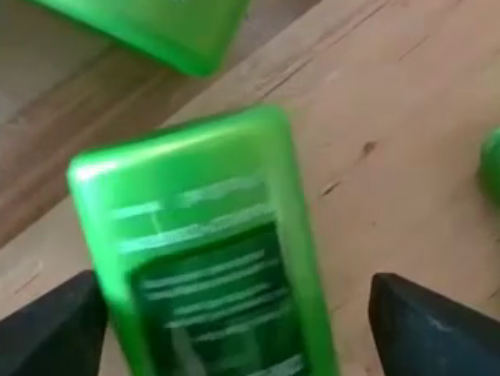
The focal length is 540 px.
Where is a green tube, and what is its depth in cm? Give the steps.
Position in the image: (210, 316)
Endpoints: (120, 344), (324, 300)
Apparent span = sqrt((324 - 120)^2 + (344 - 300)^2) = 209 px
Physical span ≈ 3.5 cm
Depth = focal length * physical span / apparent span = 540 * 3.5 / 209 = 9.0 cm
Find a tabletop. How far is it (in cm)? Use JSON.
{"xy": [434, 52], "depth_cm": 10.7}
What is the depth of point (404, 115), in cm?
10.9
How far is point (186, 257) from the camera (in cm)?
8.4
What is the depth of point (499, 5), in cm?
10.8
